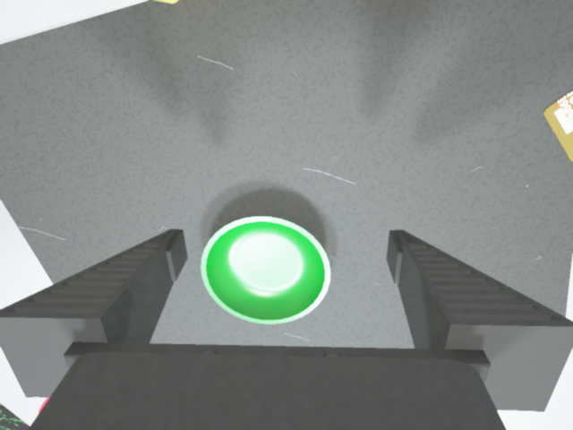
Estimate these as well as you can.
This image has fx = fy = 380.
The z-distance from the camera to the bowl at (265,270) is 9.8 inches.
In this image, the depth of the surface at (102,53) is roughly 7.8 inches.
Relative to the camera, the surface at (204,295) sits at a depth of 10.5 inches.
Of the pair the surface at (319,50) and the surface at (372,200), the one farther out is the surface at (372,200).
